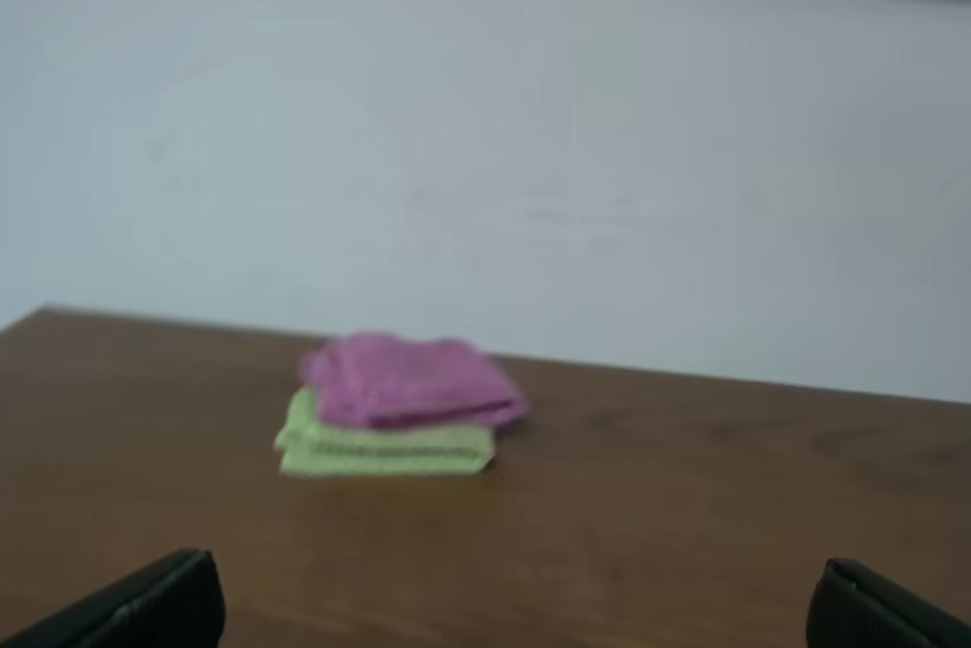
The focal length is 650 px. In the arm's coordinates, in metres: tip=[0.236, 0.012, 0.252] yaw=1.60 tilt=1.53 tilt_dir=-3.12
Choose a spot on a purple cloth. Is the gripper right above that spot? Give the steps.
Purple cloth: at (394, 384)
Spot straight below the gripper: below the picture
Error right in the picture: about -0.075 m
Error up in the picture: about 0.354 m
Picture right, in the arm's axes = (cos(yaw), sin(yaw)) = (cos(1.60), sin(1.60)) = (-0.029, 1.000)
Picture up, in the arm's axes = (-sin(yaw), cos(yaw)) = (-1.000, -0.029)
Move = error right * picture right + error up * picture up = -0.075 * (-0.029, 1.000) + 0.354 * (-1.000, -0.029) = (-0.352, -0.085) m
New position = tip + move = (0.236, 0.012) + (-0.352, -0.085) = (-0.116, -0.073) m
Distance to move = sqrt((-0.352)^2 + (-0.085)^2) = 0.362 m
Lined up (within 0.02 m)? 0.362 >= 0.02, so no
